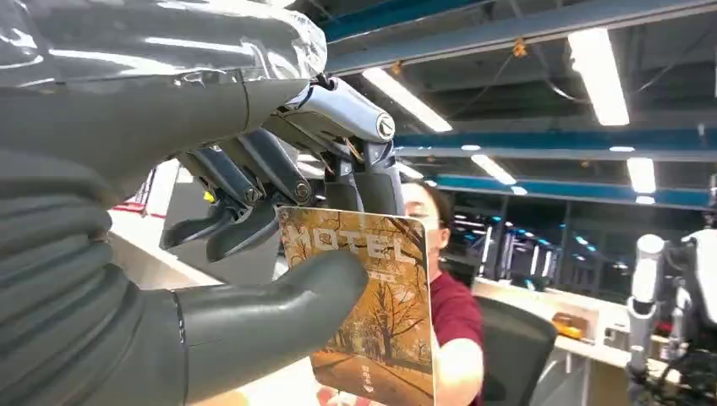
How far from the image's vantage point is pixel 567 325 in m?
2.423

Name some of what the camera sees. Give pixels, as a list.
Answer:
- hotel card (368,313)

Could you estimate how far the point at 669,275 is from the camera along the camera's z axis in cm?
145.3

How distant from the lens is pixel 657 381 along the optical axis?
4.621 ft

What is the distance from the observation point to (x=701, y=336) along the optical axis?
135.0 cm
